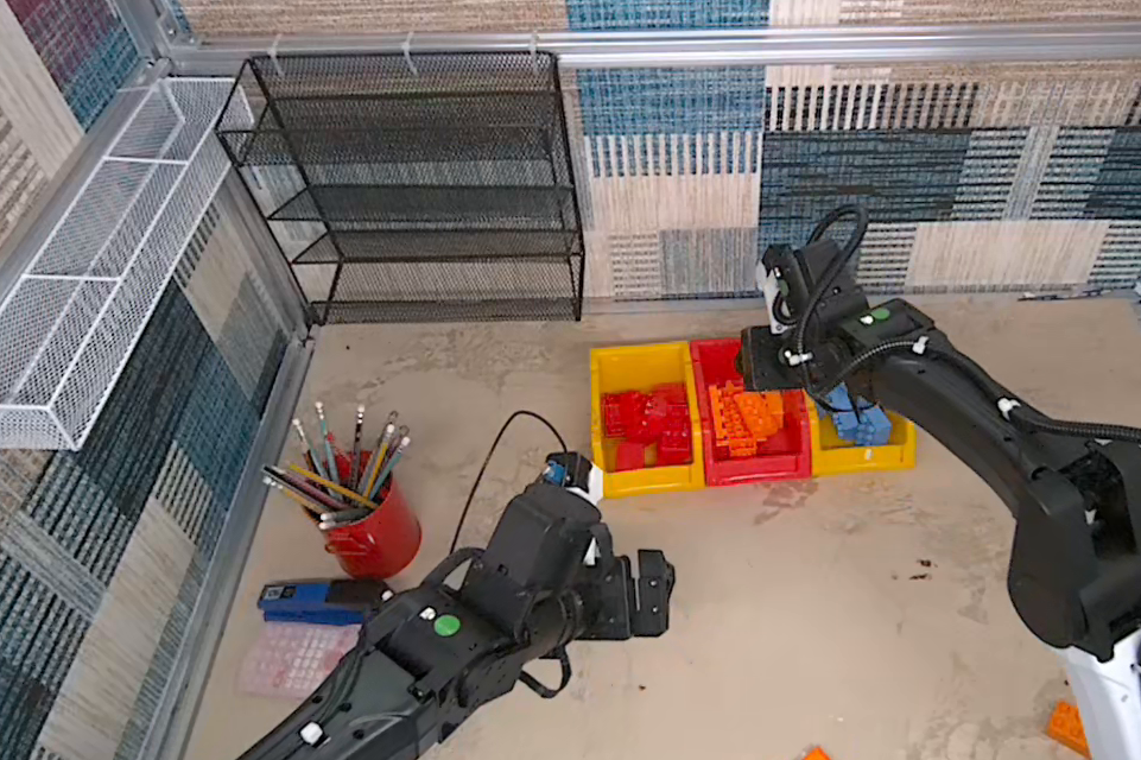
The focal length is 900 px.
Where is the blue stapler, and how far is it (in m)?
(297, 602), 0.924 m
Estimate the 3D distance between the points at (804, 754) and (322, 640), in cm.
49.6
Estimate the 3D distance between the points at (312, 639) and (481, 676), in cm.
46.8
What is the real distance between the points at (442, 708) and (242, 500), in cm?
70.7
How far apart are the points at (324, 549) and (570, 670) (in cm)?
36.4
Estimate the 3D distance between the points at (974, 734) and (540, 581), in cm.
50.0
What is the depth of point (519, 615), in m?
0.583
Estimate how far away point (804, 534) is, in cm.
102.4
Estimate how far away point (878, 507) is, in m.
1.032
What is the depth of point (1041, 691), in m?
0.894
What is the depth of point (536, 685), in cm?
63.9
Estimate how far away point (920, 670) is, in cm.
91.0
